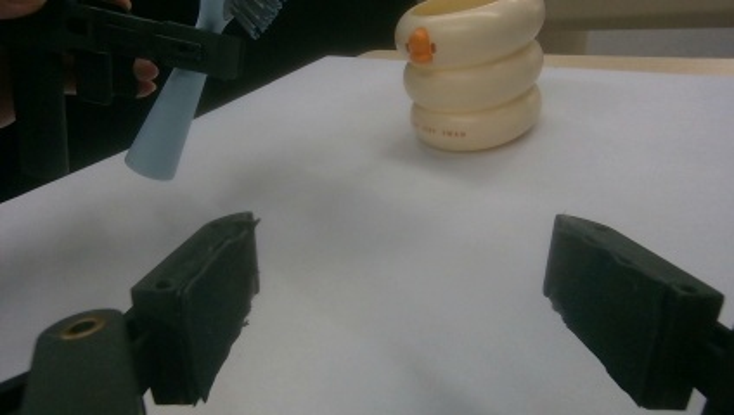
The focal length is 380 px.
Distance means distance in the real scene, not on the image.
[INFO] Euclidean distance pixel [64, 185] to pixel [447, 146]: 42.5 cm
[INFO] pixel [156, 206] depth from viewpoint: 33.5 cm
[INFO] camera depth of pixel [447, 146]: 29.0 cm
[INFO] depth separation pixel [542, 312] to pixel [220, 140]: 25.4 cm
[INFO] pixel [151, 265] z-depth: 26.7 cm
